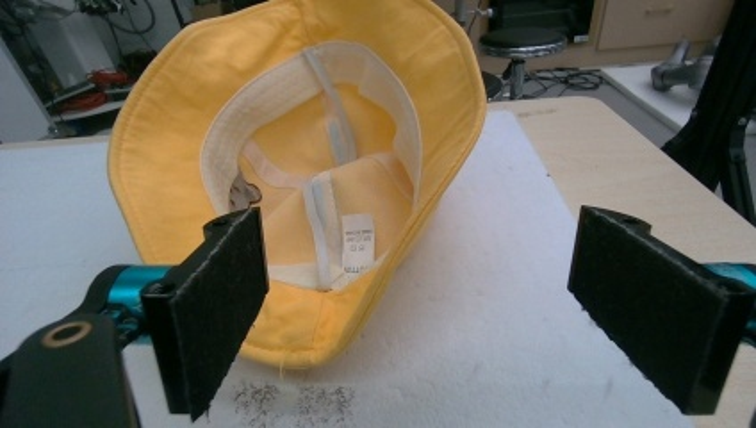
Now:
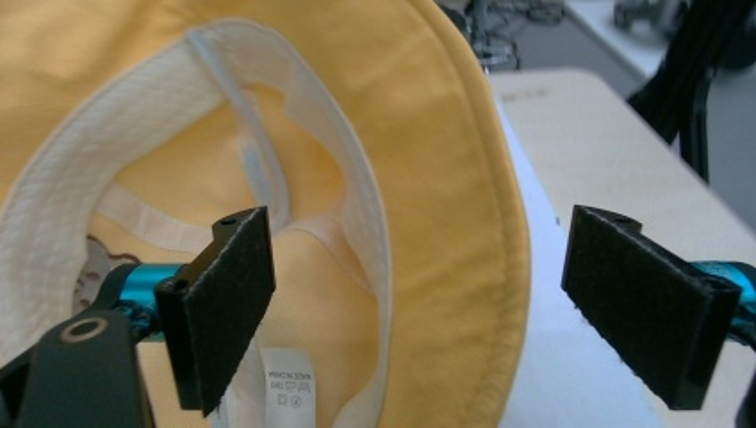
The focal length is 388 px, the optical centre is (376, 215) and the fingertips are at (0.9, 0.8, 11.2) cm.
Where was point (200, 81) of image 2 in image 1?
[308, 78]
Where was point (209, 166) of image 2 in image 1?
[304, 136]
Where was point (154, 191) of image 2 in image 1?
[271, 149]
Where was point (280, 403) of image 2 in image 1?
[352, 250]
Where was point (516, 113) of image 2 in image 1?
[527, 123]
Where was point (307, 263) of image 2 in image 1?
[371, 174]
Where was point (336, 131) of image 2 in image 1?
[392, 90]
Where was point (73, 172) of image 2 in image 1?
[236, 122]
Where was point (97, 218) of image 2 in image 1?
[241, 157]
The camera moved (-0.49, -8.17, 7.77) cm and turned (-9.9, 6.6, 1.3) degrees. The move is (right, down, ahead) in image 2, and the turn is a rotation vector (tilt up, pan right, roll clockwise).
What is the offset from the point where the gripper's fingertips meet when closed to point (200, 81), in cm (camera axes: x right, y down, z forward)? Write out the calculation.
Match in image 1: (308, 78)
Lens distortion: small
Without the rotation = (308, 78) rotated by (9.9, -6.6, -1.3) degrees = (249, -6)
Shift in y = -6 − 81 = -87 px
Pixels from centre = -6 − 215 = -221 px
Depth = (focal length × move down − pixels from centre × move ahead) ÷ shift = (388 × (-8.17) − (-221) × 7.77) ÷ (-87) = (-3169.96 − (-1717.17)) ÷ (-87) = -1452.79 ÷ (-87) = 16.7 cm
Right of the camera = (x − centre x) × depth ÷ focal length = (200 − 376) × 16.7 ÷ 388 = -7.6 cm
Down from the camera = (y − centre y) × depth ÷ focal length = (81 − 215) × 16.7 ÷ 388 = -5.8 cm
From the fingertips = (right, down, depth) − fingertips = (-7.6, -5.8, 16.7) − (0.9, 0.8, 11.2) = (-8.5, -6.6, 5.5) cm
Between the fingers? no
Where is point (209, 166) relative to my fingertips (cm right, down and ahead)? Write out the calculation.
Match in image 1: (304, 136)
Lens distortion: small
Without the rotation = (304, 136) rotated by (9.9, -6.6, -1.3) degrees = (248, 62)
Shift in y = 62 − 166 = -104 px
Pixels from centre = 62 − 215 = -153 px
Depth = (focal length × move down − pixels from centre × move ahead) ÷ shift = (388 × (-8.17) − (-153) × 7.77) ÷ (-104) = (-3169.96 − (-1188.81)) ÷ (-104) = -1981.15 ÷ (-104) = 19.0 cm
Right of the camera = (x − centre x) × depth ÷ focal length = (209 − 376) × 19.0 ÷ 388 = -8.2 cm
Down from the camera = (y − centre y) × depth ÷ focal length = (166 − 215) × 19.0 ÷ 388 = -2.4 cm
From the fingertips = (right, down, depth) − fingertips = (-8.2, -2.4, 19.0) − (0.9, 0.8, 11.2) = (-9.1, -3.2, 7.8) cm
Between the fingers? no
